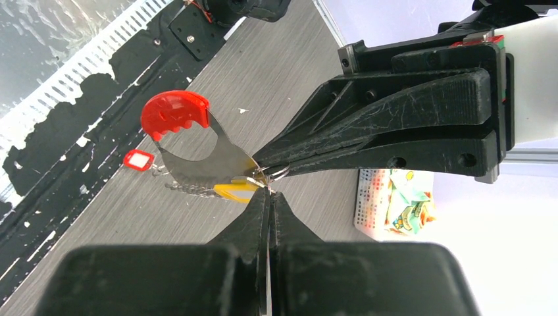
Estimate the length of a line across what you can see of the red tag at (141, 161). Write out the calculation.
Real size: about 3.6 cm
Endpoints: (126, 156), (151, 164)
Apparent size = sqrt((151 - 126)^2 + (164 - 156)^2) = 26 px
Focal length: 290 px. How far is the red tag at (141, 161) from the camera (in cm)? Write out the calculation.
Depth = focal length * real size / apparent size = 290 * 3.6 / 26 = 40.2 cm
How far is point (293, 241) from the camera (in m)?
0.081
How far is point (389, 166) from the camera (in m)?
0.158
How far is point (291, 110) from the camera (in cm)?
60.4
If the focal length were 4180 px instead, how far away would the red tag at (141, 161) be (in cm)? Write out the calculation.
Depth = focal length * real size / apparent size = 4180 * 3.6 / 26 = 578.8 cm
